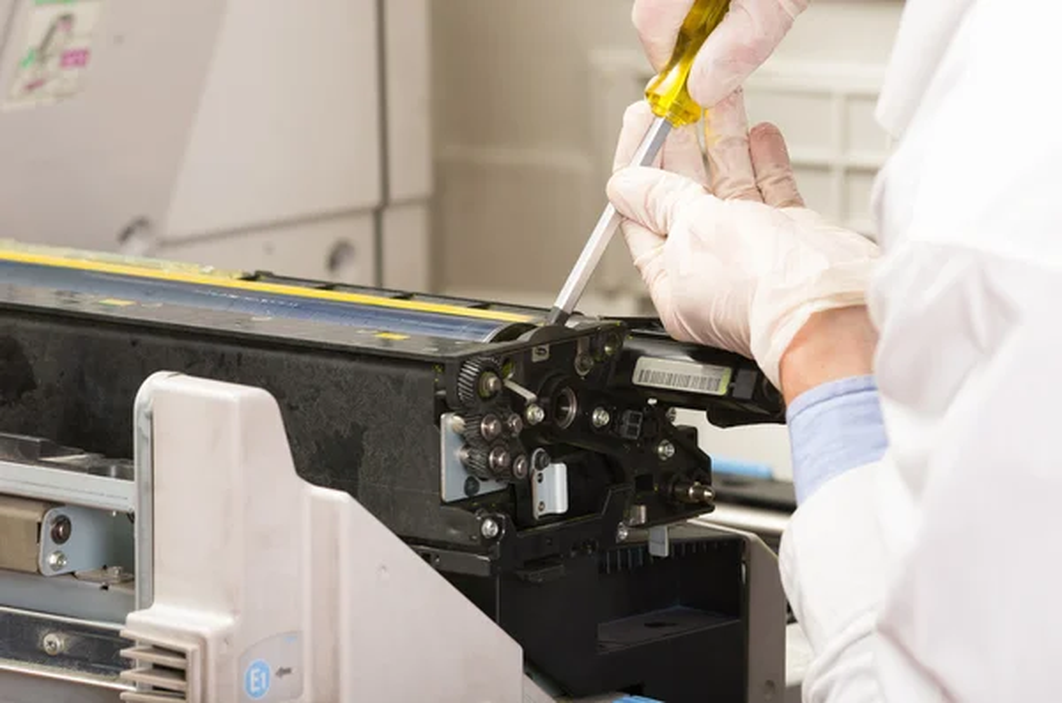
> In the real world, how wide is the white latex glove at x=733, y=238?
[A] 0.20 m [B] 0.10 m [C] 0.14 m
B
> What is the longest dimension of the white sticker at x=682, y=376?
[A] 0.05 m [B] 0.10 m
A
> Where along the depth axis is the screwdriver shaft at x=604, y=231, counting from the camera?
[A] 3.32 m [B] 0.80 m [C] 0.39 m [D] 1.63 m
D
